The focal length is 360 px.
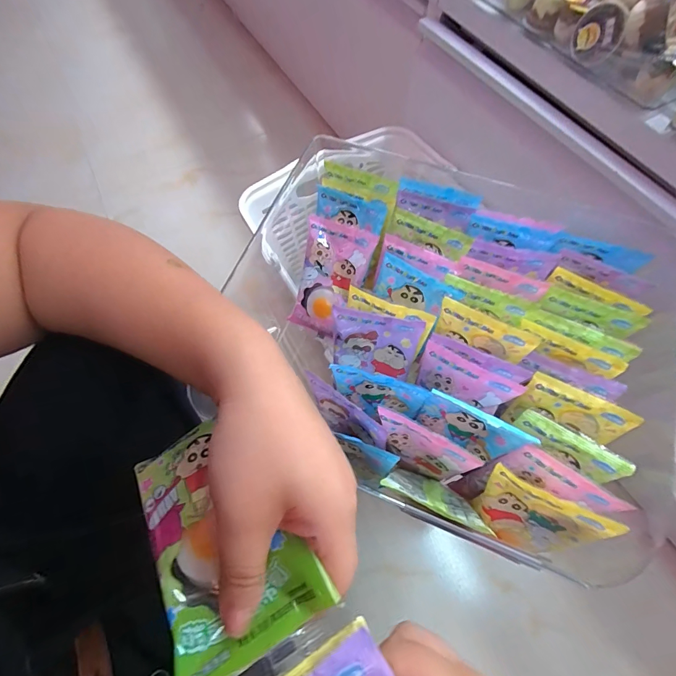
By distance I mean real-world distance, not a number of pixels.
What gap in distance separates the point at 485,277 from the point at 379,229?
4.38 inches

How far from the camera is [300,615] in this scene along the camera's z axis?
155mm

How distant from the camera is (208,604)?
0.159 meters

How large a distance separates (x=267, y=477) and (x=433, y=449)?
16.4cm

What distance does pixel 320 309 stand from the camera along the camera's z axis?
0.400 metres

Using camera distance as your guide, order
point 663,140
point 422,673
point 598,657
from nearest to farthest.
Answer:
point 422,673 → point 663,140 → point 598,657

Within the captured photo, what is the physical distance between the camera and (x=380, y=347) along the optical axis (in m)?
0.325

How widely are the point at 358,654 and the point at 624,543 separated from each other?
58.1 cm

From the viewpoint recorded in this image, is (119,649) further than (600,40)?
No

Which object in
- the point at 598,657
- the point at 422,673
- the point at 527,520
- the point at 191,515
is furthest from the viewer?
the point at 598,657

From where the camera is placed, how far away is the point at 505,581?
519 mm

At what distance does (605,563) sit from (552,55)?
2.165 ft

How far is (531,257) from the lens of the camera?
32.4cm

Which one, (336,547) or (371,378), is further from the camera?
(371,378)

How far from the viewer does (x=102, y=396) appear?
0.273 meters

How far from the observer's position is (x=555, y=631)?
0.490m

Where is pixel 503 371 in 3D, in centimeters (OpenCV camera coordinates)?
(13.1, 2.7, 28.8)

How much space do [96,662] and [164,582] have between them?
0.606 feet

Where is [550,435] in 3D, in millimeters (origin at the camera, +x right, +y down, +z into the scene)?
(159, 73, 272)

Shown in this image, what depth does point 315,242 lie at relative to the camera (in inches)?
15.04

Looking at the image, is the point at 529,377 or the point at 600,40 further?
the point at 600,40

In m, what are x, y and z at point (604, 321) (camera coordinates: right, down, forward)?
(0.223, -0.014, 0.303)

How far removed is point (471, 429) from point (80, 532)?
302 mm
